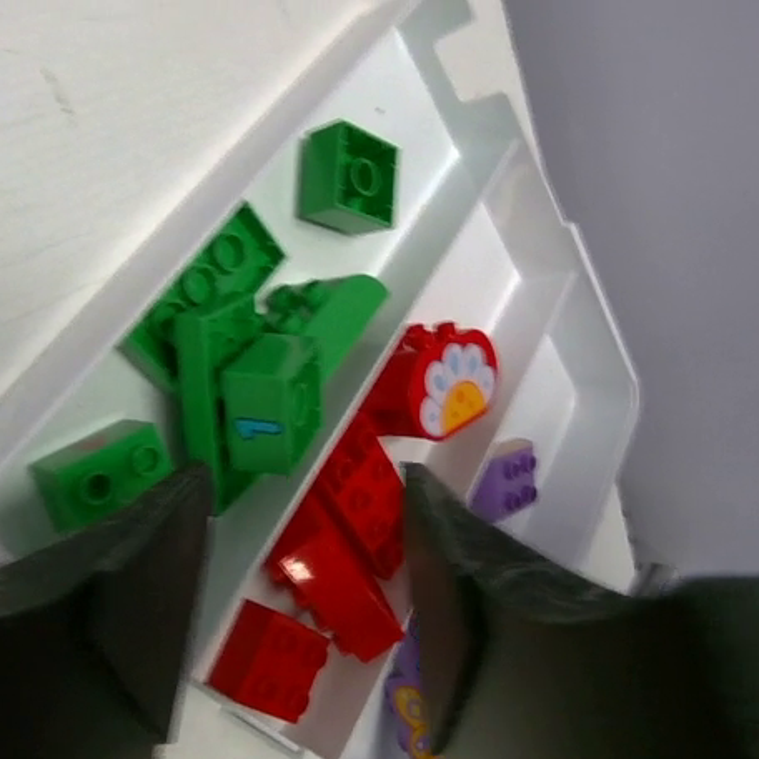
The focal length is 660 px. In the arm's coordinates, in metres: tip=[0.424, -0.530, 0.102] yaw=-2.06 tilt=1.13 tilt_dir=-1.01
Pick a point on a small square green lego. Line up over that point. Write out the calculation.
Small square green lego: at (270, 388)
Going straight down, the gripper lands at: (128, 459)
Error right in the picture ≈ 0.015 m
Error up in the picture ≈ 0.021 m
Picture right, in the arm's axes = (cos(yaw), sin(yaw)) = (cos(-2.06), sin(-2.06)) = (-0.470, -0.883)
Picture up, in the arm's axes = (-sin(yaw), cos(yaw)) = (0.883, -0.470)
Move = error right × picture right + error up × picture up = 0.015 × (-0.470, -0.883) + 0.021 × (0.883, -0.470) = (0.011, -0.023) m
Target = tip + move = (0.424, -0.530) + (0.011, -0.023) = (0.435, -0.553) m
Length of the move = √(0.011² + (-0.023)²) = 0.025 m
Lined up before moving (within 0.02 m)? 0.025 ≥ 0.02, so no
